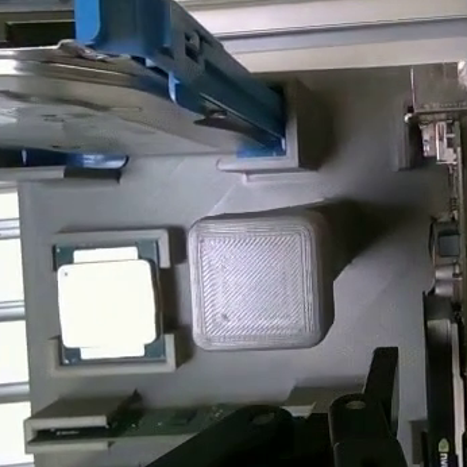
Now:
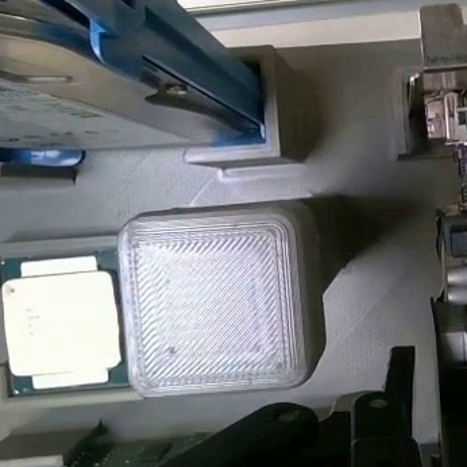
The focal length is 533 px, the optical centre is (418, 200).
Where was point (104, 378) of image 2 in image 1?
[141, 352]
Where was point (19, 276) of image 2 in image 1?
[72, 262]
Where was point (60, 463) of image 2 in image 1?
[103, 422]
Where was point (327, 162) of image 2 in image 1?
[338, 171]
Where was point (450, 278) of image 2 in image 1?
[437, 274]
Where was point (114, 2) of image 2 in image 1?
[186, 61]
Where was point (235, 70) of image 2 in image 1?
[264, 97]
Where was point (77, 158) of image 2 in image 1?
[122, 161]
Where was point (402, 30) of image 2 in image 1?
[407, 56]
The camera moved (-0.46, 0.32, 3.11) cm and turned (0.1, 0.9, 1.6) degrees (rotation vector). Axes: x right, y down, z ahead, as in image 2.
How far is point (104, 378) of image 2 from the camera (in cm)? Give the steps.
In image 1: (141, 352)
Lens distortion: small
Without the rotation = (141, 352) rotated by (-0.1, -0.9, -1.6) degrees = (135, 362)
Disparity in x = 135 − 104 = 31 px
Pixels from centre = 135 − 418 = -283 px
Depth = (focal length × move right − pixels from centre × move ahead) ÷ disparity = (533 × (-0.46) − (-283) × 3.11) ÷ 31 = (-245.18 − (-880.13)) ÷ 31 = 634.95 ÷ 31 = 20.5 cm
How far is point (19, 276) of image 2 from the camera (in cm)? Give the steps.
In image 1: (72, 262)
Lens distortion: too large to triangulate
Estimated depth ≈ 20.2 cm
